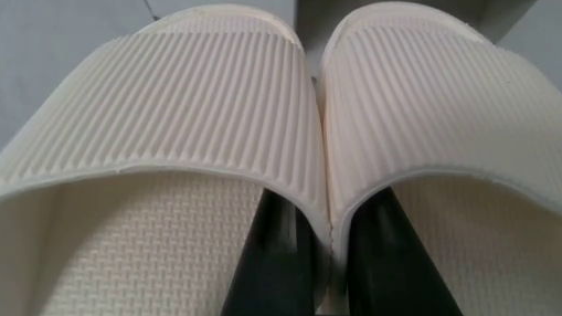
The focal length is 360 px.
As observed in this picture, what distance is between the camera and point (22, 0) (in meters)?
0.836

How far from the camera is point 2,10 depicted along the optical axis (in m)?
0.830

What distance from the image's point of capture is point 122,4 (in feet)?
2.727

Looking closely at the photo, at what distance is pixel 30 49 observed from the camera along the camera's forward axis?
80.5cm

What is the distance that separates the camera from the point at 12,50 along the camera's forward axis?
80.4 cm

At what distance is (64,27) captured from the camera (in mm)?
819

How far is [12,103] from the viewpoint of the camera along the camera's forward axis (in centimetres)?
77.3

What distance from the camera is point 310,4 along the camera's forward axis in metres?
0.624
